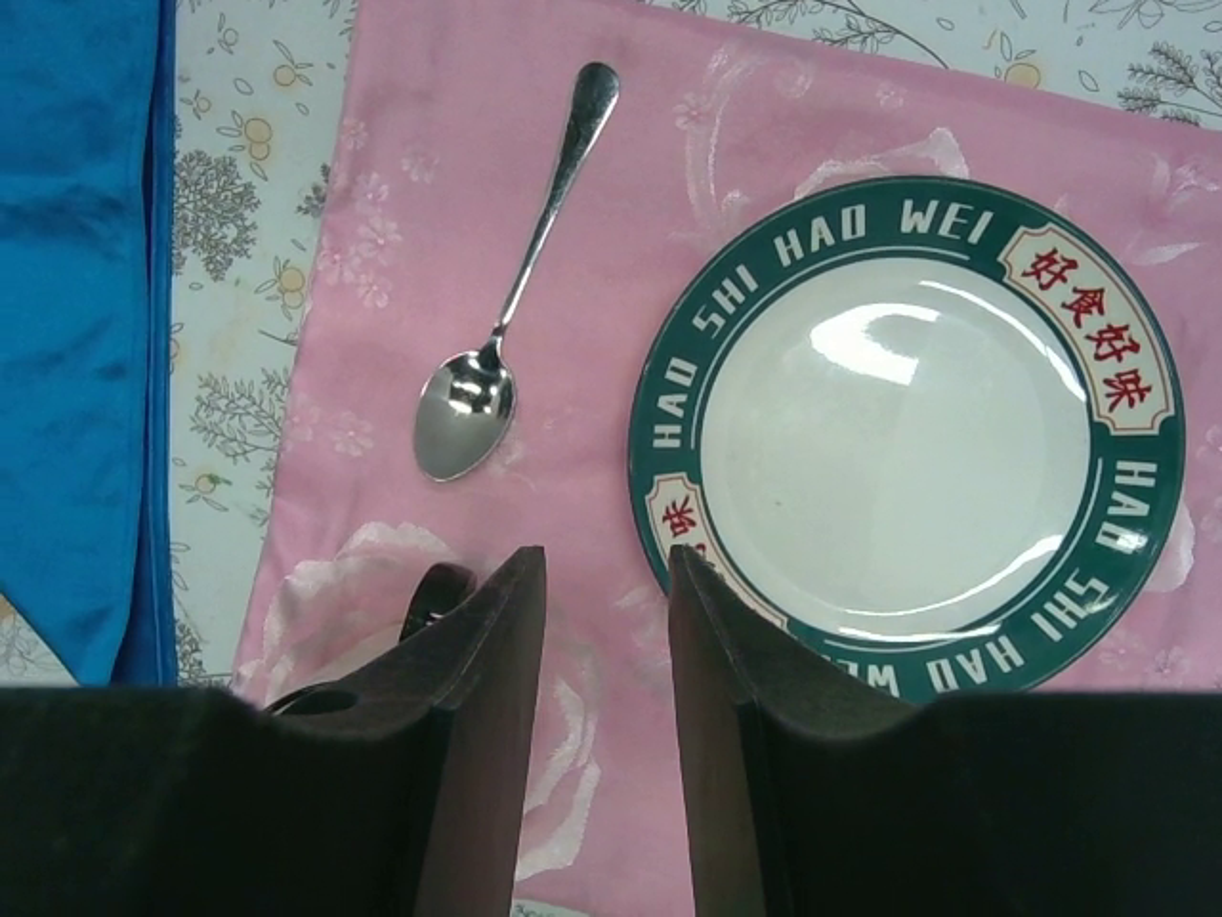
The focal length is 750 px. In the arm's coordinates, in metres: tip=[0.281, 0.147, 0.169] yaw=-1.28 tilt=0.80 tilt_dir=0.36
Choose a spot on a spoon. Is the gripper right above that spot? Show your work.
Spoon: at (468, 400)
Going straight down, the gripper lands at: (633, 493)
Error right in the image ≈ -0.064 m
Error up in the image ≈ 0.035 m
Image right, in the arm's axes = (cos(yaw), sin(yaw)) = (cos(-1.28), sin(-1.28)) = (0.287, -0.958)
Image up, in the arm's axes = (-sin(yaw), cos(yaw)) = (0.958, 0.287)
Move = error right × image right + error up × image up = -0.064 × (0.287, -0.958) + 0.035 × (0.958, 0.287) = (0.015, 0.071) m
Goal = tip + move = (0.281, 0.147) + (0.015, 0.071) = (0.296, 0.218) m
Length of the move = √(0.015² + 0.071²) = 0.073 m
Lined up (within 0.02 m)? 0.073 ≥ 0.02, so no
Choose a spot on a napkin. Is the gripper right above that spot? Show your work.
Napkin: at (736, 123)
Going straight down, the gripper lands at: (633, 493)
Error right in the image ≈ 0.037 m
Error up in the image ≈ 0.139 m
Image right, in the arm's axes = (cos(yaw), sin(yaw)) = (cos(-1.28), sin(-1.28)) = (0.287, -0.958)
Image up, in the arm's axes = (-sin(yaw), cos(yaw)) = (0.958, 0.287)
Move = error right × image right + error up × image up = 0.037 × (0.287, -0.958) + 0.139 × (0.958, 0.287) = (0.144, 0.004) m
Goal = tip + move = (0.281, 0.147) + (0.144, 0.004) = (0.425, 0.151) m
Length of the move = √(0.144² + 0.004²) = 0.144 m
Lined up (within 0.02 m)? 0.144 ≥ 0.02, so no
